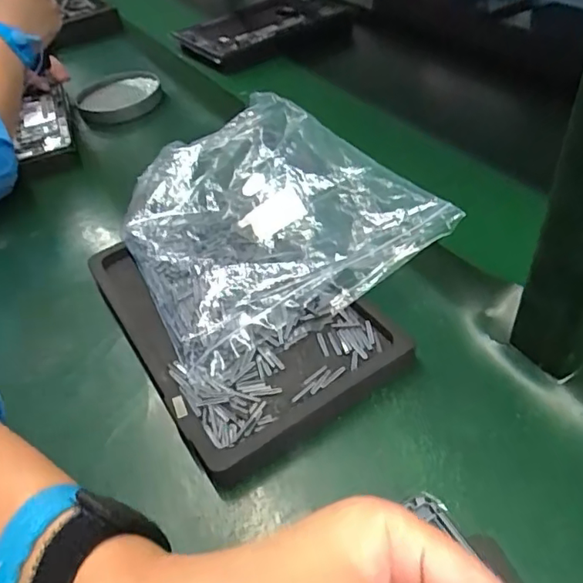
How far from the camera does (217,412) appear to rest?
1.112ft

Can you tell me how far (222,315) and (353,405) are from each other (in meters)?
0.113

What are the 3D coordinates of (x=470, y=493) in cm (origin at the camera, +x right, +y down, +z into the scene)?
(10.0, 11.3, 29.9)

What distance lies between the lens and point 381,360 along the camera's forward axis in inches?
13.56

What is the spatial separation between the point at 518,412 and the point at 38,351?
13.94 inches

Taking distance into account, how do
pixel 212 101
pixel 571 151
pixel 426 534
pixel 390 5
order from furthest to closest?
1. pixel 390 5
2. pixel 212 101
3. pixel 571 151
4. pixel 426 534

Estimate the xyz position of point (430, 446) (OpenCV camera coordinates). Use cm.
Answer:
(8.3, 9.2, 31.9)

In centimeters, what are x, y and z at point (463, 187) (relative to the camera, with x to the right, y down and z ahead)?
(17.2, -10.5, 53.5)

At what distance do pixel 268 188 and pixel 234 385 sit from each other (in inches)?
8.07

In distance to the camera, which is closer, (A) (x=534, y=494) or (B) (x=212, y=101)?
(A) (x=534, y=494)

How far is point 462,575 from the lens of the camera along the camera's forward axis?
15.2cm

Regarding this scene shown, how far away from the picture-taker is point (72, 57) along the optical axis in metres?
0.967

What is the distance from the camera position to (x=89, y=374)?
404 mm

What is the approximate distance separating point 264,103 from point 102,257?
9.36 inches

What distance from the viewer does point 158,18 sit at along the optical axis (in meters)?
1.196

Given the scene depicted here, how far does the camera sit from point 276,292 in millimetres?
384

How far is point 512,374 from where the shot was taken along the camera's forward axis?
0.344m

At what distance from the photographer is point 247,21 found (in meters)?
0.876

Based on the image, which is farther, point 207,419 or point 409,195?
point 409,195

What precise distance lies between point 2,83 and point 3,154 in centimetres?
22.5

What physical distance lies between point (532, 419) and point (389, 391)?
0.284 feet

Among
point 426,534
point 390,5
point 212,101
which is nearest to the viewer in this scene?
point 426,534
